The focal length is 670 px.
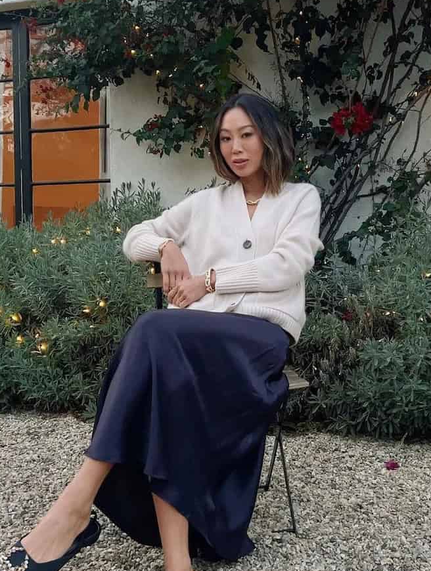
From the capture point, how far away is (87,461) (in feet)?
5.43

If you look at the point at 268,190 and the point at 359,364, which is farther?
the point at 359,364

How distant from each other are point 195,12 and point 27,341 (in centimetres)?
222

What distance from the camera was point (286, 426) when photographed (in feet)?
10.5

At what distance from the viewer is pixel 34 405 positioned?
3.47 m

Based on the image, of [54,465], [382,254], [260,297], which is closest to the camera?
[260,297]

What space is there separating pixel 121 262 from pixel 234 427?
1788mm

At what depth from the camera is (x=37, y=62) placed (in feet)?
14.5

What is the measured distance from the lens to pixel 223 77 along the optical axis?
13.1 feet

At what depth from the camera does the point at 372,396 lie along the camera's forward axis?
290 centimetres

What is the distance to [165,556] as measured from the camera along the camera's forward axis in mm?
1689

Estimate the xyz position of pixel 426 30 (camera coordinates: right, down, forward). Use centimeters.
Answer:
(123, -149, 383)

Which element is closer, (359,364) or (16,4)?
(359,364)

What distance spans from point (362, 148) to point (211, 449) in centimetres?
273

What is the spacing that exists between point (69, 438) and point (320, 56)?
8.61ft

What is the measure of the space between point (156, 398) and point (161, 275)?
0.62 metres

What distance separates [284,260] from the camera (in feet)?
6.56

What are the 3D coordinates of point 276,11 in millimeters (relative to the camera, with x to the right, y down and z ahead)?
(389, -1755, 4200)

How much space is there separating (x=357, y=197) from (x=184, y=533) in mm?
2789

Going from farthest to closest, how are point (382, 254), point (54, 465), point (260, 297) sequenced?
point (382, 254) > point (54, 465) > point (260, 297)

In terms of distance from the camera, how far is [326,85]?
413cm

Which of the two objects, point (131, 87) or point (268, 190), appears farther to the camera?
point (131, 87)

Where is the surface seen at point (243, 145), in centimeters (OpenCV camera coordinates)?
(9, -45, 213)
